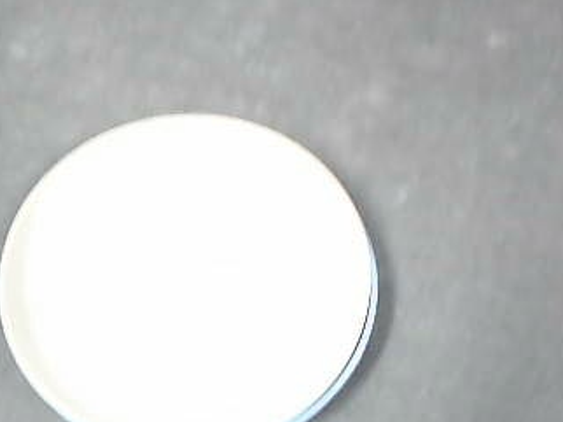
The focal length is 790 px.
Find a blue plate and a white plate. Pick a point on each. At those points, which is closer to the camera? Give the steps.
Blue plate: at (362, 331), depth ≈ 41.2 cm
White plate: at (187, 281), depth ≈ 46.1 cm
Depths: 41.2 < 46.1
Closer: blue plate
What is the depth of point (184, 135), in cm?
49.6
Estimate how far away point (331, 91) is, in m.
0.52
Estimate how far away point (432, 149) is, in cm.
48.7
